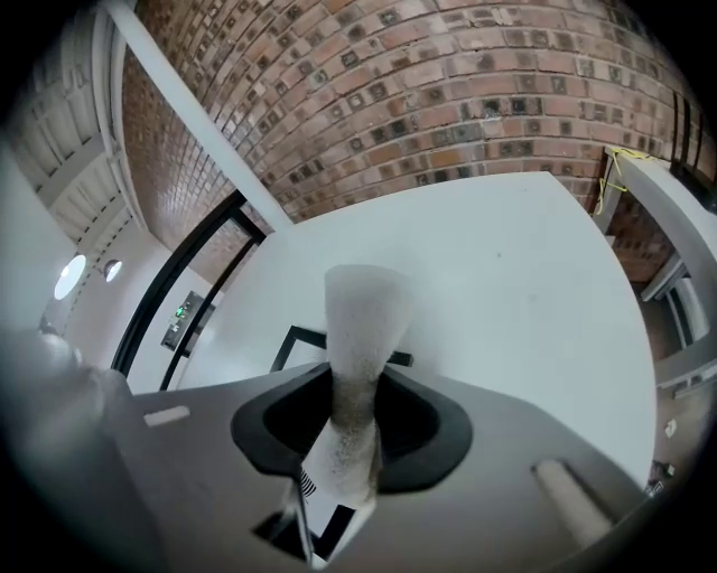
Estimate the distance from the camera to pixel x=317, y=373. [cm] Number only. 8.3
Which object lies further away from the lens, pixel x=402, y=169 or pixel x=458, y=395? pixel x=402, y=169
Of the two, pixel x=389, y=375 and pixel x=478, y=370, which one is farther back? pixel x=478, y=370
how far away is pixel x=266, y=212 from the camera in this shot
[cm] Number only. 61.6
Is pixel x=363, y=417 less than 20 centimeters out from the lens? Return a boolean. True
